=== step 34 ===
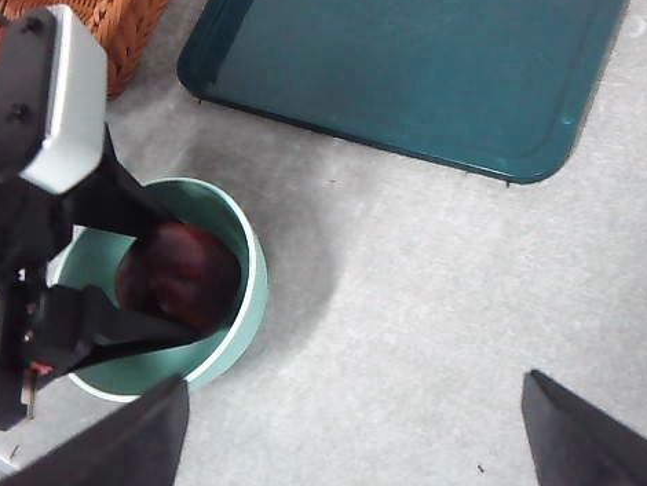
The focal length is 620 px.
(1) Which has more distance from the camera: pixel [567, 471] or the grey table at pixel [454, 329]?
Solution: the grey table at pixel [454, 329]
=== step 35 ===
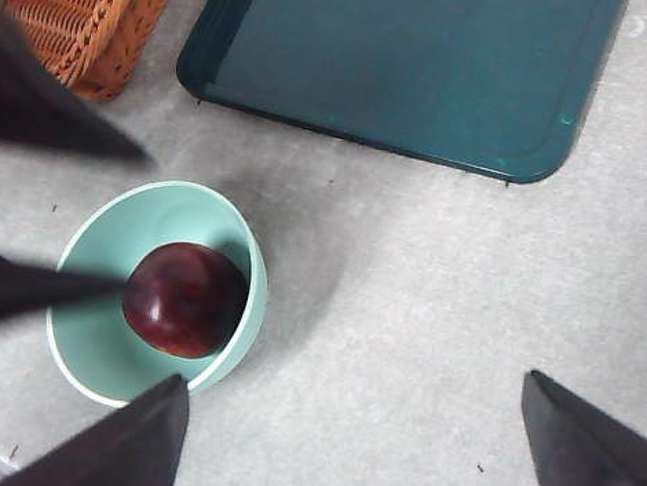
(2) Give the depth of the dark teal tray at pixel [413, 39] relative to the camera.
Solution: 0.388 m
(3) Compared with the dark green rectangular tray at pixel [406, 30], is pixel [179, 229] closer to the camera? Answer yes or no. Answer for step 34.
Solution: yes
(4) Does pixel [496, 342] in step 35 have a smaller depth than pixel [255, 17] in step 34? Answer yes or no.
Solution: yes
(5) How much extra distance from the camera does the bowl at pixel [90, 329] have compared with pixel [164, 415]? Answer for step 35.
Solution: 0.222 m
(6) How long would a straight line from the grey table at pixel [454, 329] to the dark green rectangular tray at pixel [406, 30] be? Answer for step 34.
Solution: 0.193 m
